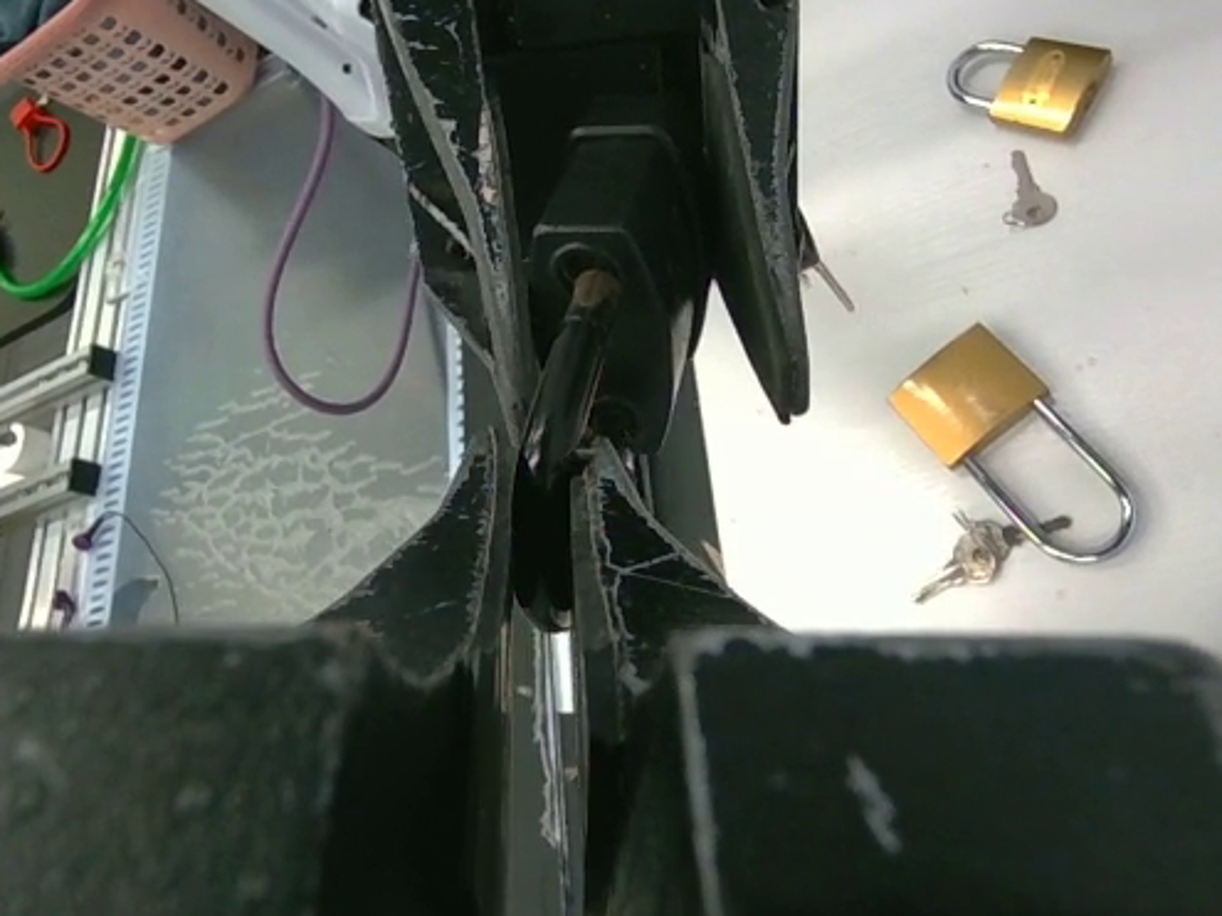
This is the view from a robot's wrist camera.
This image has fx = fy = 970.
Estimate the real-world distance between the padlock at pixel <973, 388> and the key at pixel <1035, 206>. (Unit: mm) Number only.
102
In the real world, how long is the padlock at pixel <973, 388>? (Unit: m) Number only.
0.111
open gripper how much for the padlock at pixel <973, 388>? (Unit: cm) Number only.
4.6
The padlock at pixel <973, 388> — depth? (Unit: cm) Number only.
44.1
